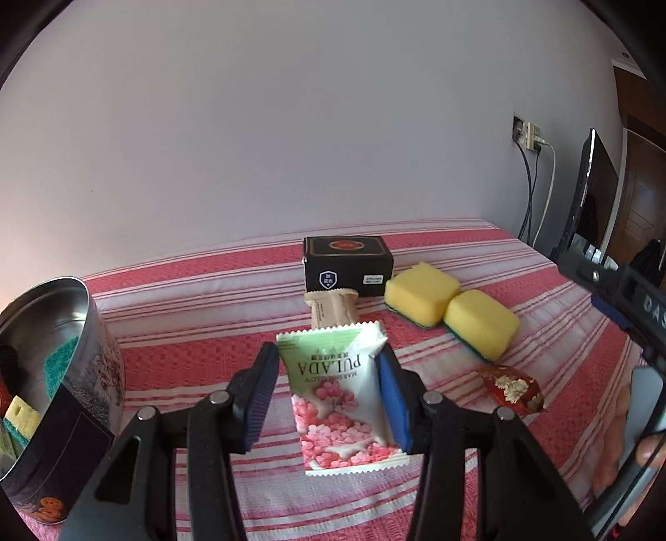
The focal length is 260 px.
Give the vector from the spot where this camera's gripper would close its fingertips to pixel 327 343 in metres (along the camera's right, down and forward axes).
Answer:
(0.001, -0.008, -0.018)

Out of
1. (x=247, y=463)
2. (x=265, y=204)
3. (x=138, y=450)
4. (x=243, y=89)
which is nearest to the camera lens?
(x=138, y=450)

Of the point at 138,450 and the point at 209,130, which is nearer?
the point at 138,450

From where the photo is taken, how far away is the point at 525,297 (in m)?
0.269

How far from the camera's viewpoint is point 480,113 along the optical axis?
1.277ft

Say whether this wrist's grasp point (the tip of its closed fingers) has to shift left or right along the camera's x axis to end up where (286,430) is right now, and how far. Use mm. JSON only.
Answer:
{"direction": "left", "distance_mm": 26}

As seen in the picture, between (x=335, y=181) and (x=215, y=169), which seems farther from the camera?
(x=335, y=181)

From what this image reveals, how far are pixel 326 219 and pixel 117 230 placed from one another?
0.349 meters

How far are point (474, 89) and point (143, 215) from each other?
0.666 meters

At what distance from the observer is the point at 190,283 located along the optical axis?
0.282 m

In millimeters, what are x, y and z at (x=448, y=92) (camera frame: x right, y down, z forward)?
(236, -369, 346)

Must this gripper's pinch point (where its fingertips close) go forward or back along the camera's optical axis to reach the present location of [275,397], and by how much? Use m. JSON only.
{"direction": "forward", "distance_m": 0.036}

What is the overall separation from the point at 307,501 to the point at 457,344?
0.181m

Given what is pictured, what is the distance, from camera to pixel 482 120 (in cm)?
40.1

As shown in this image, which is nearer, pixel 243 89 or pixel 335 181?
pixel 243 89

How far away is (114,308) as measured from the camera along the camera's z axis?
0.233m

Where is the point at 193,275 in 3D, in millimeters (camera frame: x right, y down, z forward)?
(-171, -11, 297)

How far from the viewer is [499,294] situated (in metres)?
0.274

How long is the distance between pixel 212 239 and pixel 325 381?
13.04 inches

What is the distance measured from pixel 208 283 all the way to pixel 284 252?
11.5 centimetres

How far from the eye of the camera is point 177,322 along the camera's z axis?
0.739 feet

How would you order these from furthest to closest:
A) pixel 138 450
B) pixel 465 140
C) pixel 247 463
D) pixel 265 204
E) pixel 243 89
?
pixel 465 140 → pixel 265 204 → pixel 243 89 → pixel 247 463 → pixel 138 450

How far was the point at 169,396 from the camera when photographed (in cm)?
15.5

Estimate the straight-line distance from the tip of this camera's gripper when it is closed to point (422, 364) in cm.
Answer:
10.5

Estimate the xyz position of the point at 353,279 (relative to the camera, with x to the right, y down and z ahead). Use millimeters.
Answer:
(27, -4, 252)

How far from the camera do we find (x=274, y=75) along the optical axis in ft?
0.850

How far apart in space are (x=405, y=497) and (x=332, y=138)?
42.2cm
